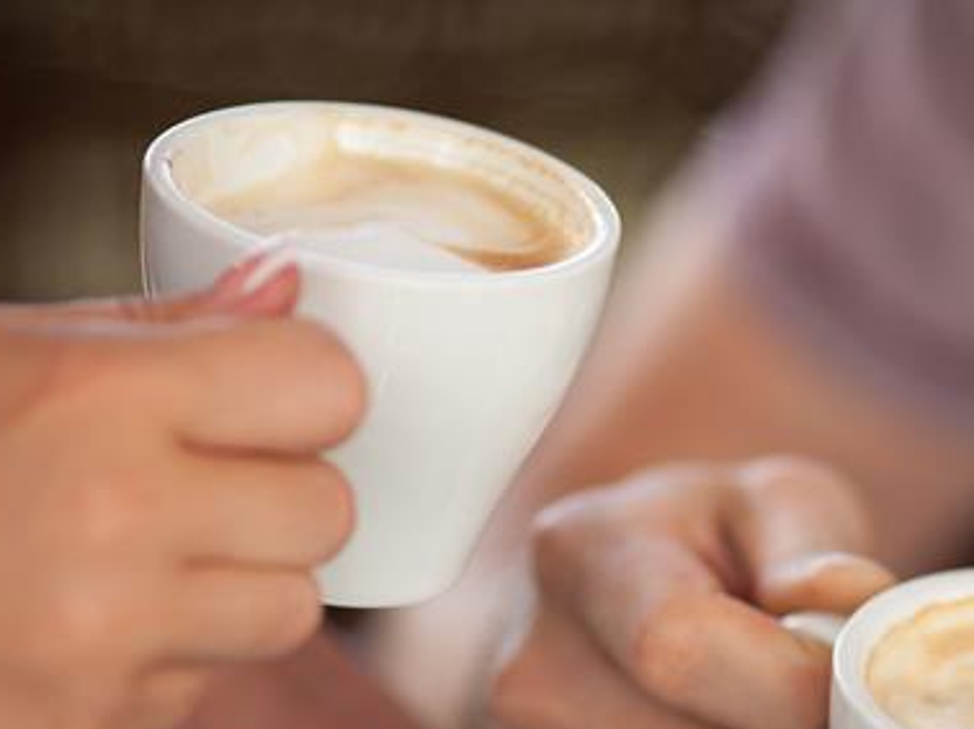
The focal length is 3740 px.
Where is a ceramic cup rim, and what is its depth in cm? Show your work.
Pixel: (380, 271)
Edge pixels: (143, 168), (622, 230)
Apparent span = sqrt((622 - 143)**2 + (230 - 168)**2) = 483 px
True span ~ 8.8 cm
Distance = focal length * true span / apparent span = 3740 * 8.8 / 483 = 68.1 cm
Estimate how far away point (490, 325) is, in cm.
66.6
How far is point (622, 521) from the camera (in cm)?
78.4
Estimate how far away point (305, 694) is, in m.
0.863
